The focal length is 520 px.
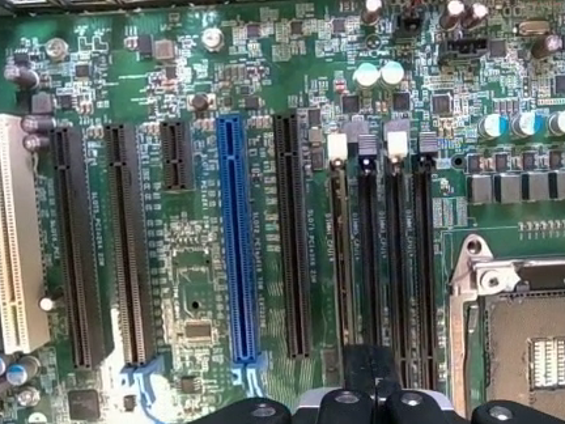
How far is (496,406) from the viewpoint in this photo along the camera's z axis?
0.337ft

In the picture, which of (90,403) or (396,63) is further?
(90,403)

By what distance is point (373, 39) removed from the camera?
7.43 inches

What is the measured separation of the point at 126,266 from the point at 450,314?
0.123 meters

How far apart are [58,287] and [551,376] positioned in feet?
0.634

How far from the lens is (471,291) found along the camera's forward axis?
189mm

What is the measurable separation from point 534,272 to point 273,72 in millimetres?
124

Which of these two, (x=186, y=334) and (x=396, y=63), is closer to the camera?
(x=396, y=63)

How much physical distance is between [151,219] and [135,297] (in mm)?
30

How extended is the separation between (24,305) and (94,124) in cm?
7.1

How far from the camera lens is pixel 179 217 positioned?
0.200 meters

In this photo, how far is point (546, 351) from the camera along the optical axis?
0.189 meters

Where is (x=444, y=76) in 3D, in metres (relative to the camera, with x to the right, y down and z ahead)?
(0.060, -0.050, 0.187)

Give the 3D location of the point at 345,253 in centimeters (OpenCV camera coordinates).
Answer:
(2.4, 1.5, 19.2)

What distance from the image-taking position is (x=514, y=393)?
0.191m

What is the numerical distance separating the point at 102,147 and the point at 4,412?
0.369 ft

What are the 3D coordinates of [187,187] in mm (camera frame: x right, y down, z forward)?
(-35, -9, 195)

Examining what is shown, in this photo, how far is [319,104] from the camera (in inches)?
7.56

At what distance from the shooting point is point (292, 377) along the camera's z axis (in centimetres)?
20.1

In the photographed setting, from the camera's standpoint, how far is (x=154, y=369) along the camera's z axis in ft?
0.658
